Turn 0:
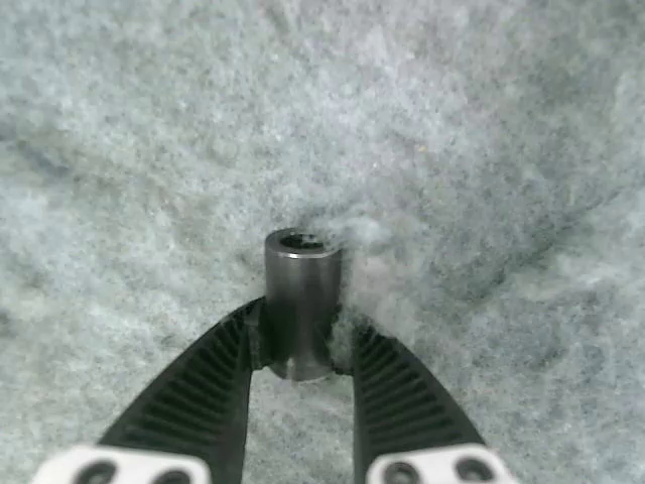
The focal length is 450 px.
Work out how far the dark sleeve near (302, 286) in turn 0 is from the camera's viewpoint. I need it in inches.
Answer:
It's roughly 4.3 in from the lens.
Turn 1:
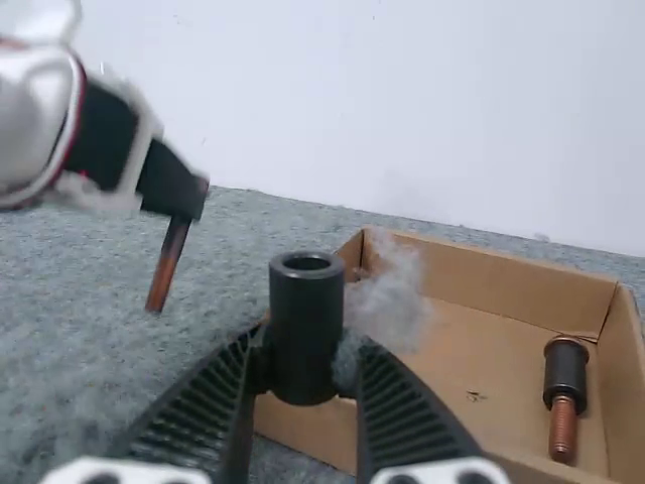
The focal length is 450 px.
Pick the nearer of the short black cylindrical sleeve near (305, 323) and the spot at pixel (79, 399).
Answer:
The short black cylindrical sleeve near (305, 323) is nearer the lens.
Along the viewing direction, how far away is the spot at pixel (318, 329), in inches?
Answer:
4.4 in from the camera.
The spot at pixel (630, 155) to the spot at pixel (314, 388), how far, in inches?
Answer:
Around 16.9 in.
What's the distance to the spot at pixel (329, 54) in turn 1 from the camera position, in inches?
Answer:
I'd estimate 19.3 in.
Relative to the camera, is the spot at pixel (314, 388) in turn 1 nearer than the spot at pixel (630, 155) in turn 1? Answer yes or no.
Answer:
yes
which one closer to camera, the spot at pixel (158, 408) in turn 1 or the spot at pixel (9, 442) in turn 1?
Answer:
I'd say the spot at pixel (158, 408) in turn 1.
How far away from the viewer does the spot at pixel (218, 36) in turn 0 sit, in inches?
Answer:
Its depth is about 4.3 in.
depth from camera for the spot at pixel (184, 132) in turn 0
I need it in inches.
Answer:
Depth: 4.5 in.
